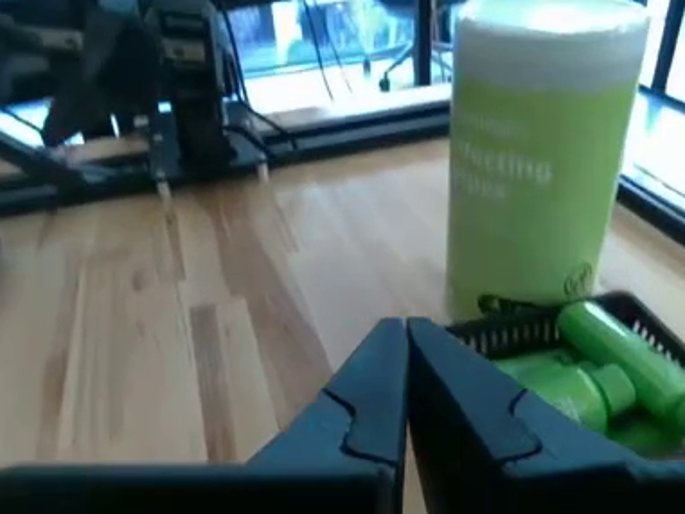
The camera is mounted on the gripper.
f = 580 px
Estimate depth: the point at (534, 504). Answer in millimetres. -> 50
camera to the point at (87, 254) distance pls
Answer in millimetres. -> 536
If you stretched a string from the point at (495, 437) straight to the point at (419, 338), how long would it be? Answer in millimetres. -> 32
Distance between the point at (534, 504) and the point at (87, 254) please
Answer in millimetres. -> 546
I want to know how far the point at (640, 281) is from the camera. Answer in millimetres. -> 451
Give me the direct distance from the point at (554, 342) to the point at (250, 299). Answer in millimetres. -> 233
